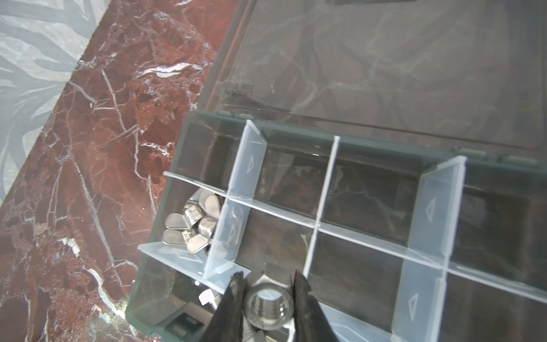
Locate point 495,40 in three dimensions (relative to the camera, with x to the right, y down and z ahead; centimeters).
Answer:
(19.8, -10.6, 16.6)

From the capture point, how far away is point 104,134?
306 millimetres

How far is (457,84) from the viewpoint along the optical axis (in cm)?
17.0

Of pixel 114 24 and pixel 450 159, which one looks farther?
pixel 114 24

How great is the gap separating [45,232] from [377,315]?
472mm

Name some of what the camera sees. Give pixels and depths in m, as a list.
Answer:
- silver hex nut (268, 308): 0.094 m

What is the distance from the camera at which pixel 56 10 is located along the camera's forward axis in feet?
1.22

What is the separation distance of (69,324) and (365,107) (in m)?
0.45

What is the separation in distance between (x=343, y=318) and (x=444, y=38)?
25.1 cm

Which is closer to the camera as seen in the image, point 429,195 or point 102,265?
point 429,195

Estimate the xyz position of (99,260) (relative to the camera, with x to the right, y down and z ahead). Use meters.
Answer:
(-0.229, 0.114, 0.265)

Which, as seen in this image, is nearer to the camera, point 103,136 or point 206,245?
point 206,245

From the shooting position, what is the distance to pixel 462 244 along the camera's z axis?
151 millimetres

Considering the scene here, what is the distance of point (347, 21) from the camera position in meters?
0.21

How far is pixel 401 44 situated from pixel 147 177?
329mm

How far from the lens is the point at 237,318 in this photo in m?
0.07

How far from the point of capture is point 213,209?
190 mm

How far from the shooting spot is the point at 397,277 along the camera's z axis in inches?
6.26
